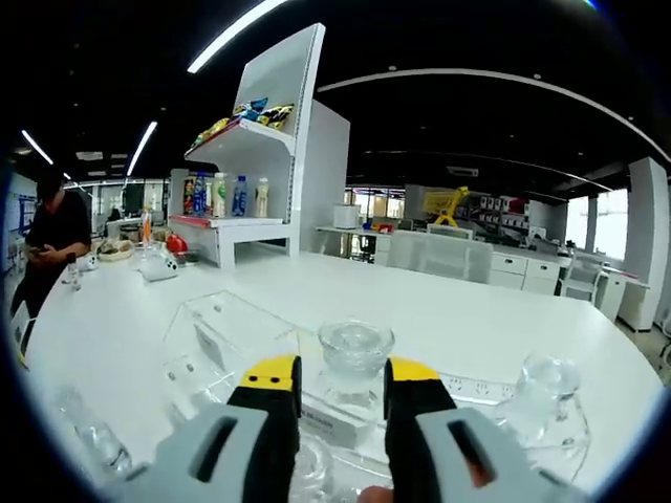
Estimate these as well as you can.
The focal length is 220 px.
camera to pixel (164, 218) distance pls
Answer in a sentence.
Relative to the camera, pixel (164, 218) sits at a depth of 536.0 cm.
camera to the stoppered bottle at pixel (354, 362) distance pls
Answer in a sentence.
Relative to the camera, the stoppered bottle at pixel (354, 362) sits at a depth of 9.3 cm.
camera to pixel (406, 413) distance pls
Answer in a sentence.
Relative to the camera, pixel (406, 413) sits at a depth of 6.1 cm.
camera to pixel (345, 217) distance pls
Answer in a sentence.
Relative to the camera, pixel (345, 217) sits at a depth of 251.2 cm.
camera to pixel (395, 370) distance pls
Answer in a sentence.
Relative to the camera, pixel (395, 370) sits at a depth of 8.9 cm.
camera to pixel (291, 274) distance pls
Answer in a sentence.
Relative to the camera, pixel (291, 274) sits at a depth of 71.6 cm.
